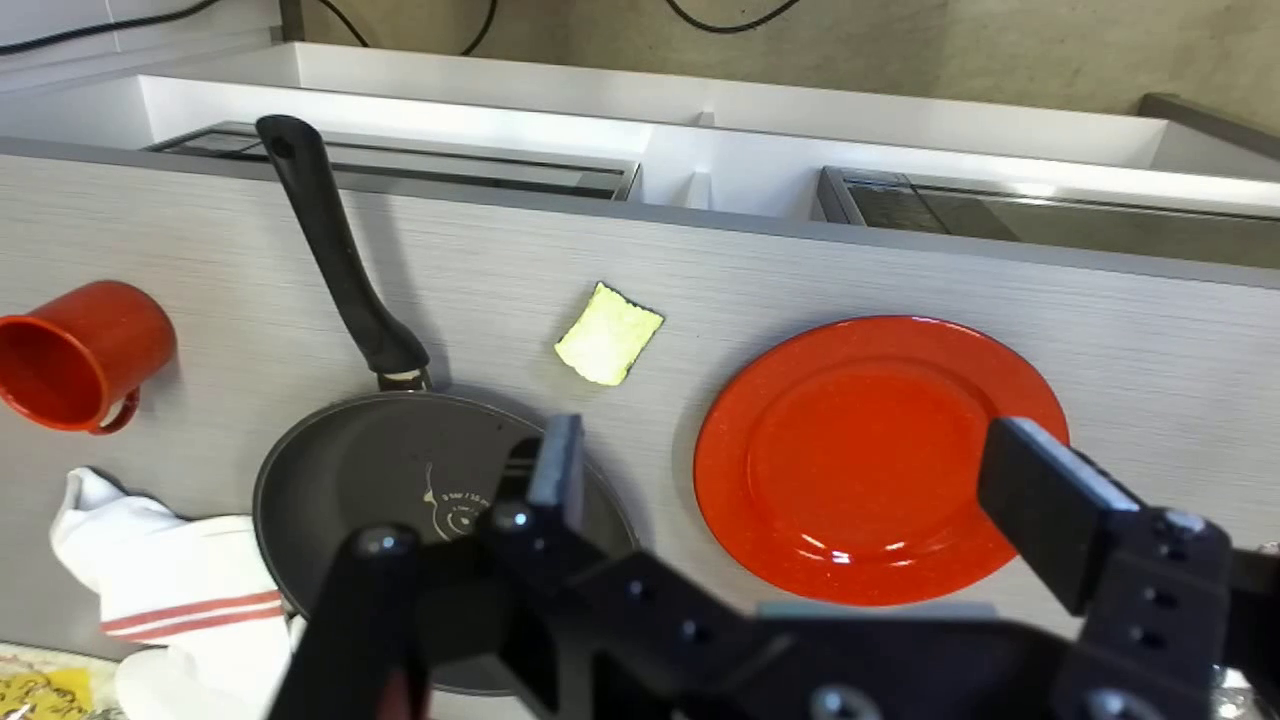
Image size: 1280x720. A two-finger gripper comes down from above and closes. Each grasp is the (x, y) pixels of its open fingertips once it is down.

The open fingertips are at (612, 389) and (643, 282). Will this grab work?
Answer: Yes

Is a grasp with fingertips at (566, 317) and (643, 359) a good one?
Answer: Yes

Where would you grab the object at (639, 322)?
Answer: [[568, 304], [653, 356]]

